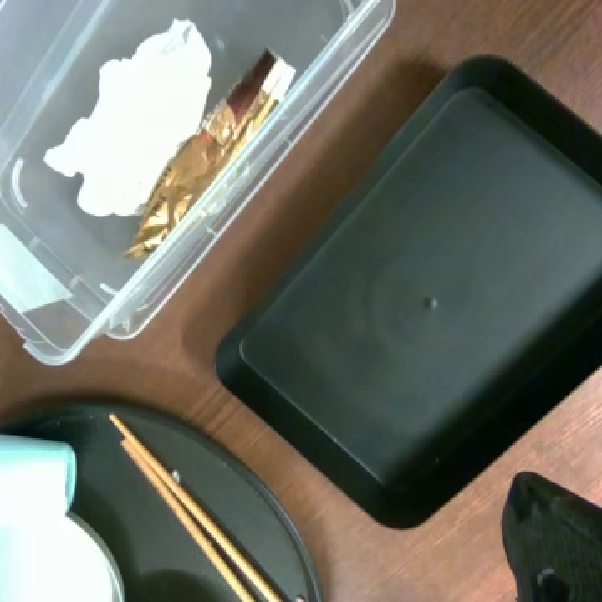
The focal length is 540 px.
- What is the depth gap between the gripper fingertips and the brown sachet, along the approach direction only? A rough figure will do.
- Around 12 inches.
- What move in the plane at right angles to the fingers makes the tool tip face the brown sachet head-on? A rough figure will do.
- 0 inches to the left; 1 inch up.
